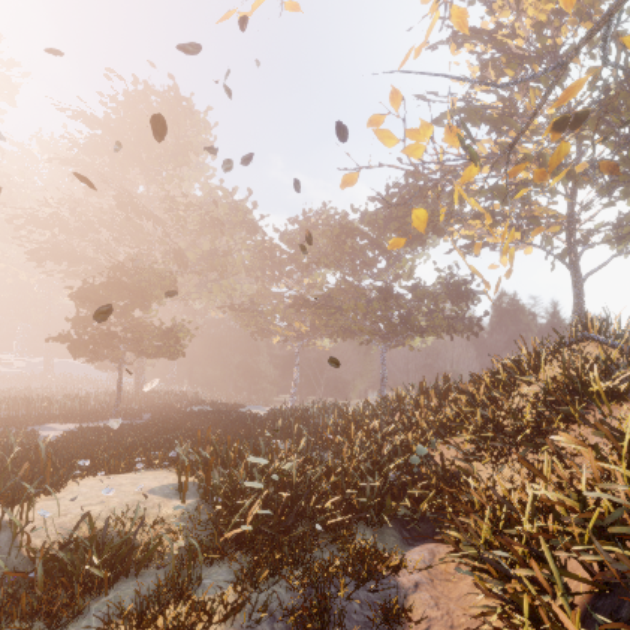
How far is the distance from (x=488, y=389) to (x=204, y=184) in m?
41.4

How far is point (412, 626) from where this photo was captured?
6.87 m

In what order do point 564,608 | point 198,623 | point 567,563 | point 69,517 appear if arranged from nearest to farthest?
1. point 564,608
2. point 567,563
3. point 198,623
4. point 69,517

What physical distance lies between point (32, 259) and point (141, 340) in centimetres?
1703

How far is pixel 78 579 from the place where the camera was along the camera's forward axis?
779 centimetres

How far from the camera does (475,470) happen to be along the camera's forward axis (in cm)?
1020

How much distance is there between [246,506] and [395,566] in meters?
3.07

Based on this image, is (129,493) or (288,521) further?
(129,493)

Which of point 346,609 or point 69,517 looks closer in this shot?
point 346,609

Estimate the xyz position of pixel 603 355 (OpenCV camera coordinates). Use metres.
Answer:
(7.13, 1.02, 11.08)

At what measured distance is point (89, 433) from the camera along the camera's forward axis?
748 inches

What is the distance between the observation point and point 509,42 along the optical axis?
31401 mm

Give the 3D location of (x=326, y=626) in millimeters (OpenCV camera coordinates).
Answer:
(199, 4568, 6747)

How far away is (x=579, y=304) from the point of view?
3112cm

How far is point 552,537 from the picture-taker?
5.61 m

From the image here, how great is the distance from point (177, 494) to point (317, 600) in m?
5.21

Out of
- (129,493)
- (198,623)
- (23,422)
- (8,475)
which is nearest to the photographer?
(198,623)

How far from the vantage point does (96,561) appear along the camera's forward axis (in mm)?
8150

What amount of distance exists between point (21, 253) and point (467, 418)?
5940cm

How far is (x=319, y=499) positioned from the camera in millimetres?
10959

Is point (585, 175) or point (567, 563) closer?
point (567, 563)

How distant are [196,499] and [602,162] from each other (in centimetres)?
1549

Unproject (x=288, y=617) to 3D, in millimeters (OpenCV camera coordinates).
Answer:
(-393, 4764, 7310)
